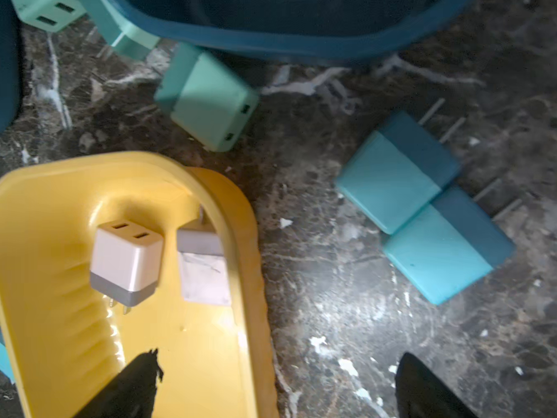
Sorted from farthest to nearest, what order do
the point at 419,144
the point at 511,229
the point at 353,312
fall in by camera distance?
the point at 353,312 > the point at 511,229 > the point at 419,144

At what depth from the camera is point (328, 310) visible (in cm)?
18.7

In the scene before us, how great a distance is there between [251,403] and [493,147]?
0.570 ft

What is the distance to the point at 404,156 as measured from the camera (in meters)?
0.134

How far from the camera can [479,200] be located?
154 millimetres

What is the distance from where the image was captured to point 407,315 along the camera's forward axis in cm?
17.4

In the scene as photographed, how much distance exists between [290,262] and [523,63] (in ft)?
0.517

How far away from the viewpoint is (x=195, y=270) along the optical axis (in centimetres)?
17.1

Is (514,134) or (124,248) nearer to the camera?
(514,134)

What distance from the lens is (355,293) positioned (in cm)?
18.0

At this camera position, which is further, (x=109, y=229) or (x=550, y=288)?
(x=109, y=229)

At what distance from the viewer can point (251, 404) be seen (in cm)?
14.0

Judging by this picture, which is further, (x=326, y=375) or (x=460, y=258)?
(x=326, y=375)

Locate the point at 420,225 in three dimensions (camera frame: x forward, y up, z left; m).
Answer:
(0.139, -0.007, -0.070)

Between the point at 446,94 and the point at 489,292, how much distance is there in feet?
0.345

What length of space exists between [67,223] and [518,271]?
0.934 ft

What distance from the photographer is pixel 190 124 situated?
0.520 ft

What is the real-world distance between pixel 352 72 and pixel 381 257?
0.334 feet

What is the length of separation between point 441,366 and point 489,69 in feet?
0.522

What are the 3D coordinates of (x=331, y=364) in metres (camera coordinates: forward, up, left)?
(0.193, -0.099, -0.036)

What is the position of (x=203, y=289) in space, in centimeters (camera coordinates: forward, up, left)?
(17.3, -4.6, 4.7)

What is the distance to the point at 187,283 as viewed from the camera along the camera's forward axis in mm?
175

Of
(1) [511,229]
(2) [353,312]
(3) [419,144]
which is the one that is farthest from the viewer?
(2) [353,312]
